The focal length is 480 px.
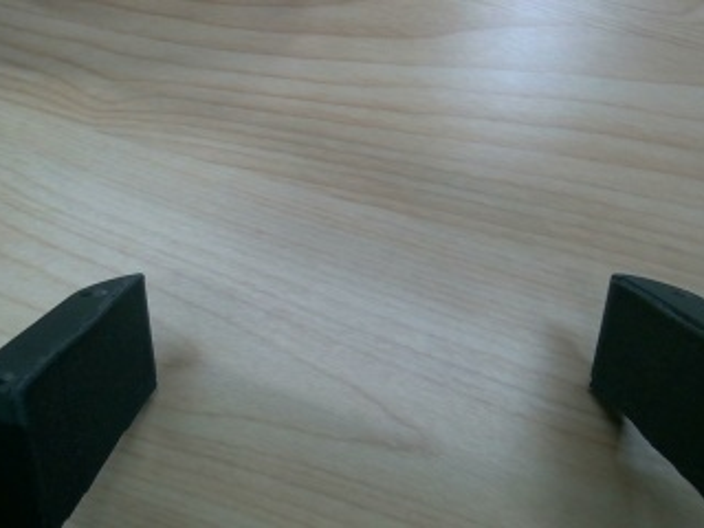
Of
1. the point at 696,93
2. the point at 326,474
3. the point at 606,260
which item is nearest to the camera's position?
the point at 326,474

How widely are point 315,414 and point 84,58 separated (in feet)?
0.42

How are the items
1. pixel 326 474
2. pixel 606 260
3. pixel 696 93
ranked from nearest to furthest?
1. pixel 326 474
2. pixel 606 260
3. pixel 696 93

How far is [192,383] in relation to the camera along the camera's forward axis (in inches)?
4.13

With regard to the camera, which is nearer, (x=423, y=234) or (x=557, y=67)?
(x=423, y=234)

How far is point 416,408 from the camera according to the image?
10.2 centimetres

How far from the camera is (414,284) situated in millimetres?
115

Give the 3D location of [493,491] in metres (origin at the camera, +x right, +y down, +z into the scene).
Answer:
(0.028, 0.045, 0.096)

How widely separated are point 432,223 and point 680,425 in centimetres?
6.7

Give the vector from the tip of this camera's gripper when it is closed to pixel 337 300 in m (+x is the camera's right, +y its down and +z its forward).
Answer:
(-0.008, 0.002, 0.001)

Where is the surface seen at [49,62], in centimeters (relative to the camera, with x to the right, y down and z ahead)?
(-9.4, -6.2, 14.3)

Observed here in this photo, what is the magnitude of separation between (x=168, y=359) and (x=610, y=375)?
3.59 inches

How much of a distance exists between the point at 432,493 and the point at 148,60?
0.14 metres

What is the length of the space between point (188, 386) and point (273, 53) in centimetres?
10.2

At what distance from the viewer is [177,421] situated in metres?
0.10

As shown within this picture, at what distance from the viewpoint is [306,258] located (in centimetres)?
11.8

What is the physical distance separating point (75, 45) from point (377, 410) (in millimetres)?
144

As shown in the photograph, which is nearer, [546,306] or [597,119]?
[546,306]

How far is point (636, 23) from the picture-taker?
0.513 ft

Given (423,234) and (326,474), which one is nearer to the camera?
(326,474)

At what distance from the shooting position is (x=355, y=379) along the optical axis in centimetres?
10.6

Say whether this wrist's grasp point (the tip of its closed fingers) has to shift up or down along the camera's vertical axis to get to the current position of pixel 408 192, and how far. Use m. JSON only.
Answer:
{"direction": "up", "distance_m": 0.025}

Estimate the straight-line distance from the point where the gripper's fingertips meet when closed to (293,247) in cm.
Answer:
2.3

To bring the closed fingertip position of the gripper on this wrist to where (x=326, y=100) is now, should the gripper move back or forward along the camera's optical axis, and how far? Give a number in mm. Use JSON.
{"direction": "forward", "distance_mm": 28}

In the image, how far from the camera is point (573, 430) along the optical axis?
0.331ft

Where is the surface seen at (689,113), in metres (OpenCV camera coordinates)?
(0.097, -0.043, 0.140)

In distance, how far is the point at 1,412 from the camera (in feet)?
0.18
